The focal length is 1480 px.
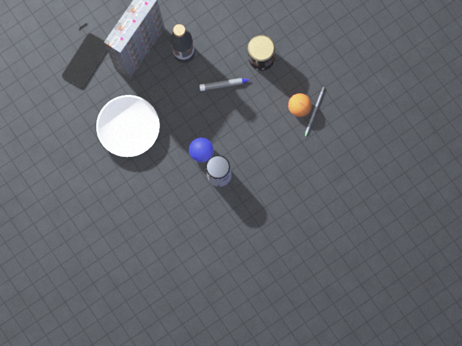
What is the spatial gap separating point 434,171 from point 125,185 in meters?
0.852

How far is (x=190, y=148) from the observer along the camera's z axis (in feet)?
13.363

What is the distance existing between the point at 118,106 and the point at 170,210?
326 millimetres

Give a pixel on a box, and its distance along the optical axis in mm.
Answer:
[134,35], 3926 mm

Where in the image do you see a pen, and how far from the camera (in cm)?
[315, 111], 412.3 cm

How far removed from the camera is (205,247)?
13.347ft

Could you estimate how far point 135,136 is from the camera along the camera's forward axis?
4.127 m

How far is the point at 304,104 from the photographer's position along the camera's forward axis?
4076mm

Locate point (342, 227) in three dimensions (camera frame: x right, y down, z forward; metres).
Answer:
(0.306, 0.149, 4.068)

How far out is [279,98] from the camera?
4.140 m

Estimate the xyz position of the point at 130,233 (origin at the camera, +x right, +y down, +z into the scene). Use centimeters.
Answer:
(-27.7, 16.6, 408.2)

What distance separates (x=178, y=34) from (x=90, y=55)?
34.4 centimetres

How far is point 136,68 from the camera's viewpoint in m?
4.159

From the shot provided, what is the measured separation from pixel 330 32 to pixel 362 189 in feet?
1.499

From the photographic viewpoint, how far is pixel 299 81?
414.7 cm

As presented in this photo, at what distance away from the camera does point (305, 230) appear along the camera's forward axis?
4069 millimetres
